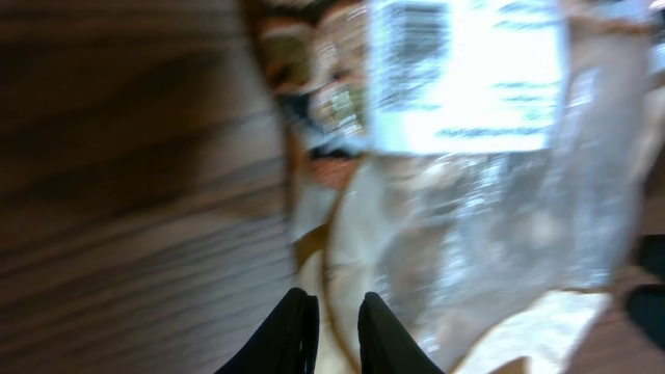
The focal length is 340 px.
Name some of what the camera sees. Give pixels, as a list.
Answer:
- white printed label (469, 72)
- bag (469, 229)

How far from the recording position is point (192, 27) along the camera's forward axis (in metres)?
0.091

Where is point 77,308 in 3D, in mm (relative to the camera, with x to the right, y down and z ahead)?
(-80, 37, 104)

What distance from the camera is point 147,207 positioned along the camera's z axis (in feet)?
0.333

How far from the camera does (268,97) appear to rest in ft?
0.337

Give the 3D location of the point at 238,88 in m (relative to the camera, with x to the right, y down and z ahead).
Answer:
(-0.028, -0.029, 0.099)

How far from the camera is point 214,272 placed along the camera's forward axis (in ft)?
0.378

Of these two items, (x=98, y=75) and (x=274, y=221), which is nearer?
(x=98, y=75)

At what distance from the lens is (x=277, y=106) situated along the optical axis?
0.343 feet

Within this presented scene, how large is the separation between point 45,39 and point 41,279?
6.7 centimetres

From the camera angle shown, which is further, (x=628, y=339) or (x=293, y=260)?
(x=628, y=339)

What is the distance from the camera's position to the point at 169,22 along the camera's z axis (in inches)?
3.49

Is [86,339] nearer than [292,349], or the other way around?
[292,349]

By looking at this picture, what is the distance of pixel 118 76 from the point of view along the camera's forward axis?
89 mm

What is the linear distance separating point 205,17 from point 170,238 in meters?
0.067

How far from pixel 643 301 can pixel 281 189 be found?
0.133 m

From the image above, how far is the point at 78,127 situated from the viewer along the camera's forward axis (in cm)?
8.9

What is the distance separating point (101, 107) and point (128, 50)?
0.056 ft
